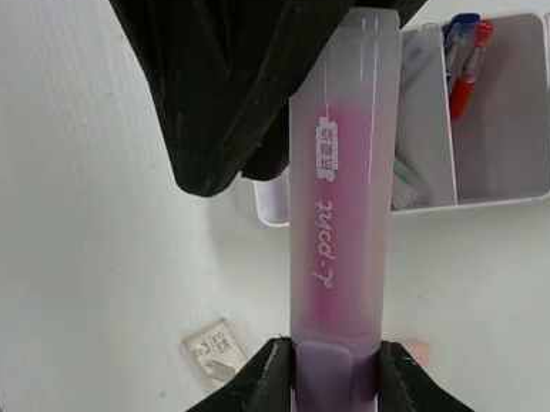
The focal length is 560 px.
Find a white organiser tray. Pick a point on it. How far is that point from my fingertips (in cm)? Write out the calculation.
Where the fingertips would meet: pixel (332, 351), depth ≈ 14.9 cm
White organiser tray: pixel (497, 154), depth ≈ 32.4 cm
Forward = object depth - fingertip depth = 32.4 - 14.9 = 17.5 cm
Right of the fingertips ≈ 9.5 cm
Down from the fingertips ≈ -8.9 cm
Total distance = sqrt(forward^2 + right^2 + down^2) = sqrt(17.5^2 + 9.5^2 + (-8.9)^2) = 21.8 cm
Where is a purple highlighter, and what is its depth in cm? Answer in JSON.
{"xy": [345, 104], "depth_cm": 11.4}
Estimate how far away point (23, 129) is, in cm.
32.7
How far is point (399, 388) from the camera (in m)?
0.105
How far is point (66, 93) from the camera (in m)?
0.332
